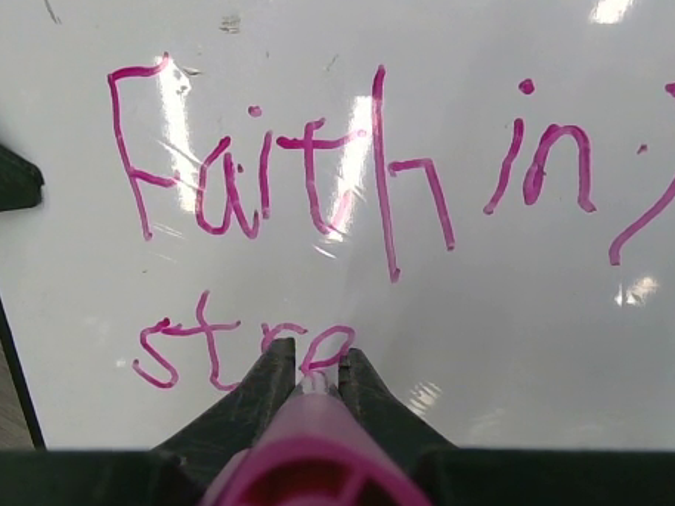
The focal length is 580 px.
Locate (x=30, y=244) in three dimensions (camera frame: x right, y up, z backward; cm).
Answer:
(-11.1, 0.3, -20.6)

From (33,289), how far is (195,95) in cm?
10.3

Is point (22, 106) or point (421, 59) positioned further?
point (22, 106)

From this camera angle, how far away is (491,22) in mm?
145

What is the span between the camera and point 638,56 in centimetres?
13.9

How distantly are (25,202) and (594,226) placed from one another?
179mm

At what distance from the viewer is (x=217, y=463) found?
7.3 centimetres

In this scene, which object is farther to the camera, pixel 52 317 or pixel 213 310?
pixel 52 317

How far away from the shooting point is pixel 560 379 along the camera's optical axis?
170mm

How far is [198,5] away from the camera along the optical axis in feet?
0.53

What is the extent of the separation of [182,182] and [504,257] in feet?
0.33

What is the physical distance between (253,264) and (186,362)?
4.9 cm

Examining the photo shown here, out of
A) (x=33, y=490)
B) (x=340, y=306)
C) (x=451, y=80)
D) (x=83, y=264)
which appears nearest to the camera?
(x=33, y=490)

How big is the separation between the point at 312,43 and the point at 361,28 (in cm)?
1.4

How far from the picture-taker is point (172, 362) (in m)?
0.21

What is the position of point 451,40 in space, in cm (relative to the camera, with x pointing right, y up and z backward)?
(2.8, 5.3, -14.9)

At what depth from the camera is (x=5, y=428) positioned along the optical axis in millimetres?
295

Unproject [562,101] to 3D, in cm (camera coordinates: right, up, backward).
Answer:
(5.6, 3.8, -14.6)

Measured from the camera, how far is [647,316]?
0.16 m

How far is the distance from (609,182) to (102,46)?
14.8 centimetres

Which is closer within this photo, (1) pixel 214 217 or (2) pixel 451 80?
(2) pixel 451 80

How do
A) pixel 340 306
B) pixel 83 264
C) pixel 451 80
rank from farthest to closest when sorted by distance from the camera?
pixel 83 264, pixel 340 306, pixel 451 80

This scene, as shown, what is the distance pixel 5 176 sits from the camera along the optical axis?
0.621 feet
